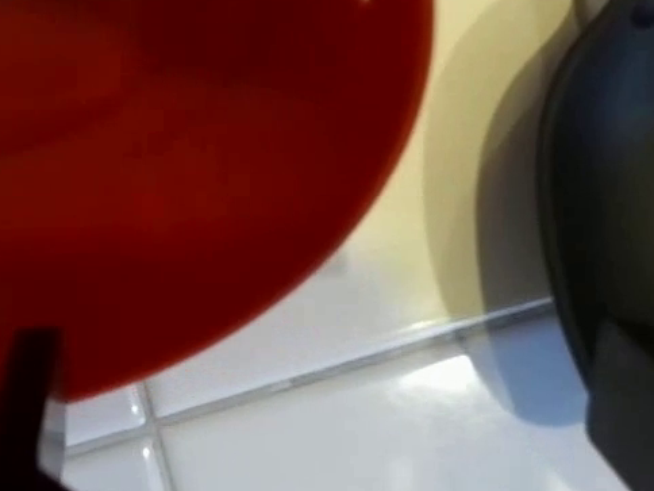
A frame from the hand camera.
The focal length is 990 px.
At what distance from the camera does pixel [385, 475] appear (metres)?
0.227 metres
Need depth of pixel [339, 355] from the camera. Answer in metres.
0.219 metres
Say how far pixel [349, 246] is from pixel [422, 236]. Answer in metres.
0.016 metres
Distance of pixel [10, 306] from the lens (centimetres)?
18.8 centimetres
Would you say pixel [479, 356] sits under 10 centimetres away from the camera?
No
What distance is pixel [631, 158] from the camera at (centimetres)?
20.9 centimetres
